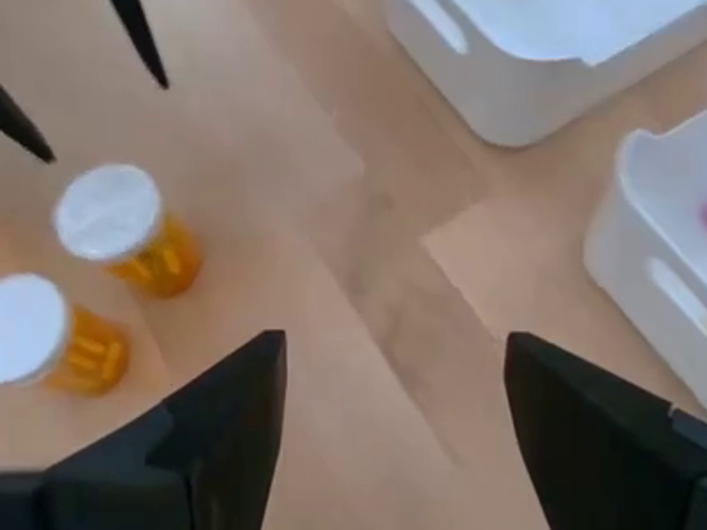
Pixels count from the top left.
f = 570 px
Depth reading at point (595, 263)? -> roughly 26.9 cm
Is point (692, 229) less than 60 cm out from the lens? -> yes
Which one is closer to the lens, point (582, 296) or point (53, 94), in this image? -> point (582, 296)
